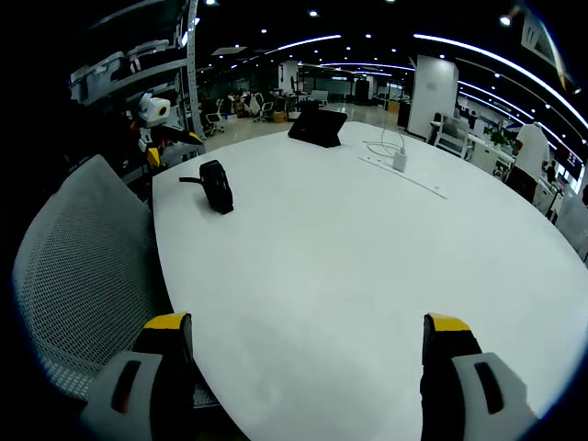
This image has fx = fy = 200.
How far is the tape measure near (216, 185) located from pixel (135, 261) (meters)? Approx. 0.205 m.
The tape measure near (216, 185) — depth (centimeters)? Approx. 33.5 cm.
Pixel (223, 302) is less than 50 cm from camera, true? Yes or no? Yes.
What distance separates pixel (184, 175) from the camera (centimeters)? Approx. 50.6 cm.
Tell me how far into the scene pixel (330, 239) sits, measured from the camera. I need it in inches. Approx. 11.7 in.
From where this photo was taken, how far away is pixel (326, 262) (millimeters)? Approx. 264 mm.
